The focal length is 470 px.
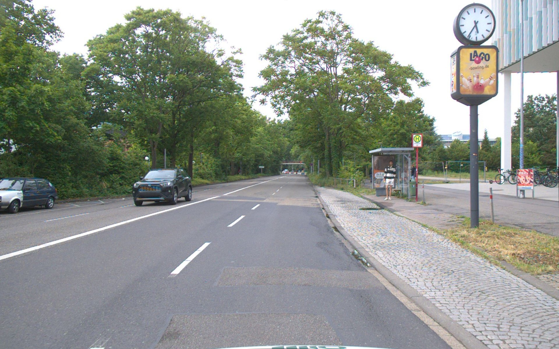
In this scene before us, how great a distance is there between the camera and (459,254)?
867cm

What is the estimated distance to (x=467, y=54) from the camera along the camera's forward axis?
11006 millimetres

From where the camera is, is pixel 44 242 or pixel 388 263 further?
pixel 44 242

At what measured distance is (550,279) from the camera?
253 inches

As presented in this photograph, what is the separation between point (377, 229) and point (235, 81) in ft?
109

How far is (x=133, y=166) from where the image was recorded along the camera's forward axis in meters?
34.9

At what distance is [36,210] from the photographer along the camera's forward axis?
68.5ft

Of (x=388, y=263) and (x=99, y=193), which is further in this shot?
(x=99, y=193)

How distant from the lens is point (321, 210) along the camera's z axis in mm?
20062

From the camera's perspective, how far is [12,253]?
28.3ft

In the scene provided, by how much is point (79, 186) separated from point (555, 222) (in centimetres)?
2437

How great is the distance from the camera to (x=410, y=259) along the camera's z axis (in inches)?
330

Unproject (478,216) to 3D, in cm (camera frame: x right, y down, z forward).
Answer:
(597, 131, 1443)

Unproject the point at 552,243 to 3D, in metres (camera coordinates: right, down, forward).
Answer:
(5.12, 1.31, 8.97)

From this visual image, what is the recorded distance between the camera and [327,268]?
25.1ft

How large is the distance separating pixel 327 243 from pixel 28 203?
15050 mm

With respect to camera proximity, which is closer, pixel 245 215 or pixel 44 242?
pixel 44 242

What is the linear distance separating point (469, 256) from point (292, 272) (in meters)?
3.37

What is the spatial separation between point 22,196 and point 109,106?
24.2 m

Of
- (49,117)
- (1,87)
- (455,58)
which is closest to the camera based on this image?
(455,58)

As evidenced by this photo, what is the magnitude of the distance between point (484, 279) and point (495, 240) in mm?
2994

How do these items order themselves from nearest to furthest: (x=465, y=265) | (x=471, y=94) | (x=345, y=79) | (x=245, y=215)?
(x=465, y=265)
(x=471, y=94)
(x=245, y=215)
(x=345, y=79)

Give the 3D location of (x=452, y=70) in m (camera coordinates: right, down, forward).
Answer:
(4.26, -2.43, 11.86)
